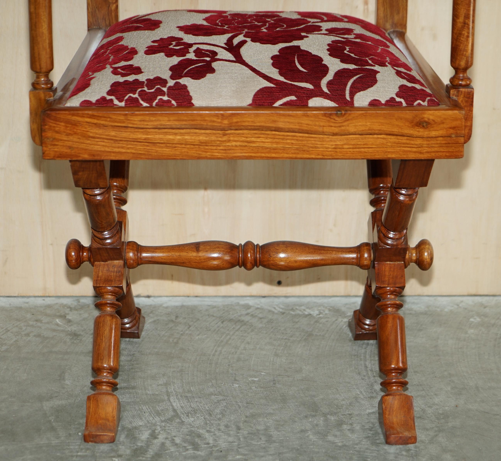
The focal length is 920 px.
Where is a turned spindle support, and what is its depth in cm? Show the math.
Pixel: (247, 254)
Edges: (125, 254), (369, 256)
Apparent size = sqrt((369 - 125)^2 + (256 - 254)^2) = 244 px
Physical size ≈ 34.8 cm
Depth = focal length * physical size / apparent size = 920 * 34.8 / 244 = 131.2 cm
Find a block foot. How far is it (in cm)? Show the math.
Pixel: (398, 419)
Edges: (393, 393), (402, 444)
Apparent size = sqrt((402 - 393)^2 + (444 - 393)^2) = 52 px
Physical size ≈ 7.0 cm
Depth = focal length * physical size / apparent size = 920 * 7.0 / 52 = 123.8 cm
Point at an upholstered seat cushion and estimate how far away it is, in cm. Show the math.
Pixel: (249, 62)
Edges: (88, 62), (409, 65)
Apparent size = sqrt((409 - 88)^2 + (65 - 62)^2) = 321 px
Physical size ≈ 39.6 cm
Depth = focal length * physical size / apparent size = 920 * 39.6 / 321 = 113.5 cm
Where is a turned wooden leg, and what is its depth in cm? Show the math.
Pixel: (389, 294)
Edges: (391, 444), (401, 162)
Apparent size = sqrt((401 - 391)^2 + (444 - 162)^2) = 282 px
Physical size ≈ 38.8 cm
Depth = focal length * physical size / apparent size = 920 * 38.8 / 282 = 126.6 cm
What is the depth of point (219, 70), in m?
1.110
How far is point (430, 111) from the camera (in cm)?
107.9
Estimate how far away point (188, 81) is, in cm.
109.5
